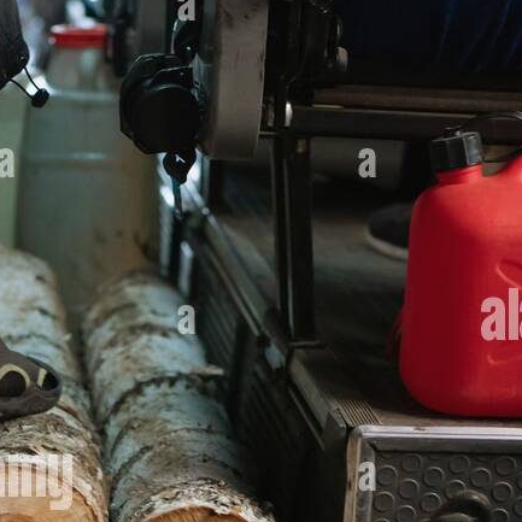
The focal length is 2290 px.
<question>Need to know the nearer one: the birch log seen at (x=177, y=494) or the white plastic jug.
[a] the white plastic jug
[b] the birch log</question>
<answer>[b] the birch log</answer>
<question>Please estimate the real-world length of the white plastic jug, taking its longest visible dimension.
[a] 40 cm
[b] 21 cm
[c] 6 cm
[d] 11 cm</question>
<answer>[a] 40 cm</answer>
